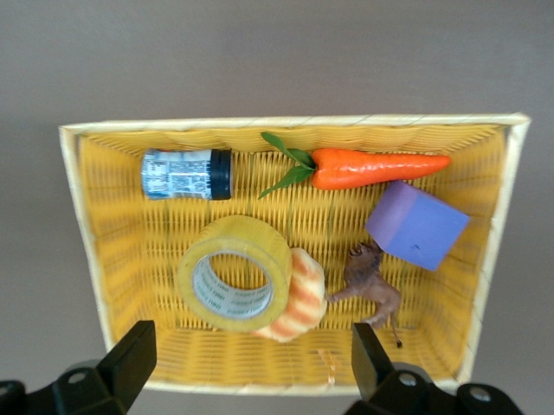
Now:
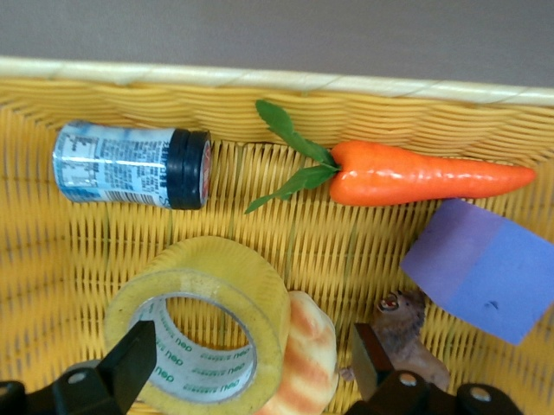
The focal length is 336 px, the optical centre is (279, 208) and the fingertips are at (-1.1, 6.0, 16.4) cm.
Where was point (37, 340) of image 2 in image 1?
[127, 290]
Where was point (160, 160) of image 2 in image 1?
[205, 172]
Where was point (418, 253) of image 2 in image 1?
[374, 217]
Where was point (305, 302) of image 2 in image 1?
[302, 254]
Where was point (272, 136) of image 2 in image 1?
[272, 147]
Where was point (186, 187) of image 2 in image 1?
[222, 186]
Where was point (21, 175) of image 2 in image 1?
[115, 185]
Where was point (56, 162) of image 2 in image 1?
[144, 178]
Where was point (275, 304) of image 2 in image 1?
[282, 255]
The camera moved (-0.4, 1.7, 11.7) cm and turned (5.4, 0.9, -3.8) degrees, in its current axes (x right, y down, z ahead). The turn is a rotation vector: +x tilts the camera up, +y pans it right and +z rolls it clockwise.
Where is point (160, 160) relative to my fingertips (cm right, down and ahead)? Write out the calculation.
Match in image 1: (205, 172)
Lens distortion: small
Without the rotation = (205, 172) rotated by (-5.4, -0.9, 3.8) degrees = (201, 199)
Parallax in x = 201 − 160 = 41 px
Pixels from centre = 201 − 279 = -78 px
Depth = (focal length × move right − pixels from centre × move ahead) / parallax = (336 × (-0.4) − (-78) × 11.7) / 41 = (-134.4 − (-912.6)) / 41 = 778.2 / 41 = 19.0 cm
Right of the camera = (x − centre x) × depth / focal length = (160 − 279) × 19.0 / 336 = -6.7 cm
Down from the camera = (y − centre y) × depth / focal length = (160 − 208) × 19.0 / 336 = -2.7 cm
From the fingertips = (right, down, depth) − fingertips = (-6.7, -2.7, 19.0) − (-1.1, 6.0, 16.4) = (-5.6, -8.7, 2.6) cm
Would the fingertips close on that exact spot? no
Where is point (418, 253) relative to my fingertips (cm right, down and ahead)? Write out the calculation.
Match in image 1: (374, 217)
Lens distortion: small
Without the rotation = (374, 217) rotated by (-5.4, -0.9, 3.8) degrees = (367, 255)
Parallax in x = 367 − 418 = -51 px
Pixels from centre = 367 − 279 = 88 px
Depth = (focal length × move right − pixels from centre × move ahead) / parallax = (336 × (-0.4) − 88 × 11.7) / (-51) = (-134.4 − 1029.6) / (-51) = -1164 / (-51) = 22.8 cm
Right of the camera = (x − centre x) × depth / focal length = (418 − 279) × 22.8 / 336 = 9.4 cm
Down from the camera = (y − centre y) × depth / focal length = (253 − 208) × 22.8 / 336 = 3.1 cm
From the fingertips = (right, down, depth) − fingertips = (9.4, 3.1, 22.8) − (-1.1, 6.0, 16.4) = (10.5, -2.9, 6.4) cm
Would the fingertips close on that exact spot? no
